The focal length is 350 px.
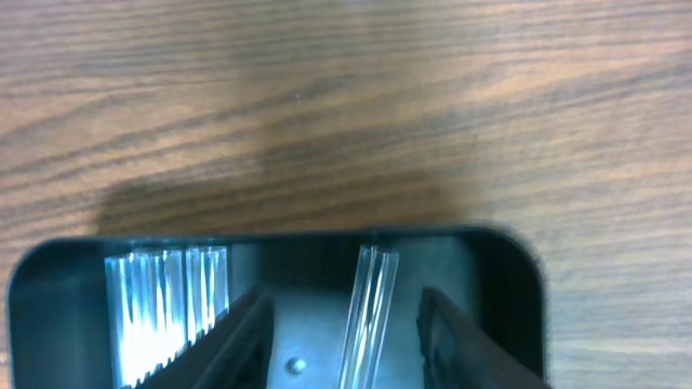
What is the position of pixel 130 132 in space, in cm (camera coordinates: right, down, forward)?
(-10.5, -3.2, 17.0)

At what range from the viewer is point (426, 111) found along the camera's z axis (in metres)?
0.160

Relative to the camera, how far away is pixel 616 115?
0.508ft

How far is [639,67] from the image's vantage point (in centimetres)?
15.4

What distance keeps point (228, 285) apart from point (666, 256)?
195mm

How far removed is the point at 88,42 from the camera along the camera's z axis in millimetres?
173

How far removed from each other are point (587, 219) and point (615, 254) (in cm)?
1.9

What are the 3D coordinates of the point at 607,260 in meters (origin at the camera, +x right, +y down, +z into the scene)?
(0.115, 0.028, 0.154)

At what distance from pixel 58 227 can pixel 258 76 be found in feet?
0.404

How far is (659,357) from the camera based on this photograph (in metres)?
0.152

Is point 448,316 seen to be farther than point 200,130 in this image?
No

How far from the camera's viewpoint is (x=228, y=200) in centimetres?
16.5

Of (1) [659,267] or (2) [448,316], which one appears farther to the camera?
(1) [659,267]

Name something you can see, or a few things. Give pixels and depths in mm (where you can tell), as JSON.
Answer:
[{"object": "clear tube", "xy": [369, 308]}, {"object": "tray", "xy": [507, 270], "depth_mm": 137}]

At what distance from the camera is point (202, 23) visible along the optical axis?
169 mm

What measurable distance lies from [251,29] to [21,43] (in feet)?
0.386

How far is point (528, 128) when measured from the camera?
0.516 ft
